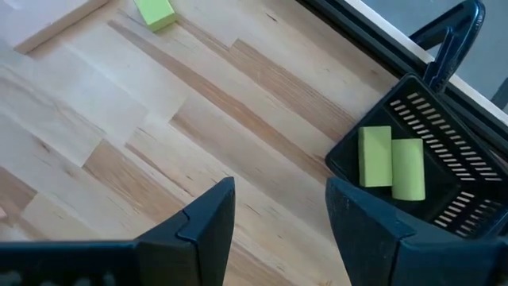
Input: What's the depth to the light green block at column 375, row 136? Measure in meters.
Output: 0.258 m.
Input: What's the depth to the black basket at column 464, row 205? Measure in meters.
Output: 0.260 m.
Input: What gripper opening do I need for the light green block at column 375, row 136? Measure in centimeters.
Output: 3.2 cm.
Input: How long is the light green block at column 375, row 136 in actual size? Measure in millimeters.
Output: 60 mm.
